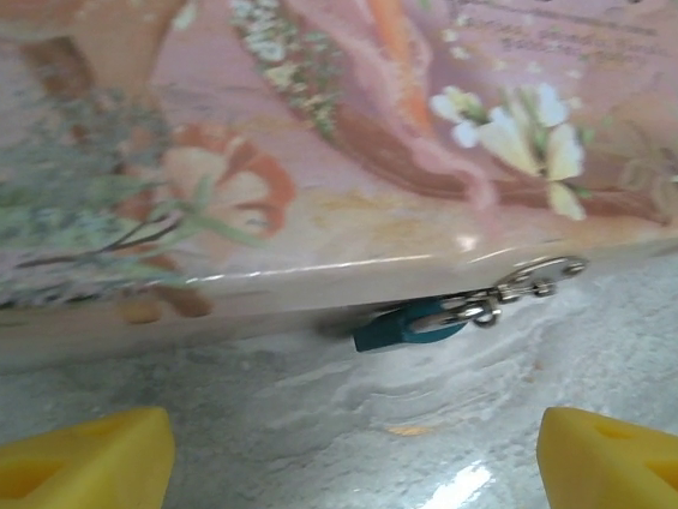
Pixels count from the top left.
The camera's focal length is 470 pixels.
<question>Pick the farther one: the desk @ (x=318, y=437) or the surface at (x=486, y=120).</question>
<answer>desk @ (x=318, y=437)</answer>
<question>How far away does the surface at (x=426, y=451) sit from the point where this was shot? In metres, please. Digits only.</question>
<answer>0.156</answer>
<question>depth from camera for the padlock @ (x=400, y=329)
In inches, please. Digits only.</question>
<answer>5.0</answer>
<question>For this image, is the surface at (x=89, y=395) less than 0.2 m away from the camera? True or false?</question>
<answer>true</answer>
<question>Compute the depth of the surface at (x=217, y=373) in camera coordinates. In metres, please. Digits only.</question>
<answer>0.137</answer>
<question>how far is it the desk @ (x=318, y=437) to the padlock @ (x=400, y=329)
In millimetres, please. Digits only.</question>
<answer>45</answer>
